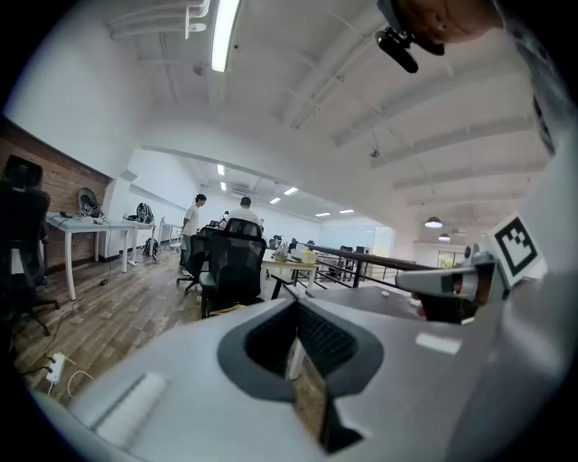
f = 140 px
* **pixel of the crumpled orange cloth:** not found
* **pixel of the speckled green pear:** not in view
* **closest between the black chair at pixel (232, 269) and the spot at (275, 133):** the black chair at pixel (232, 269)
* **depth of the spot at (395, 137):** 7.5 feet
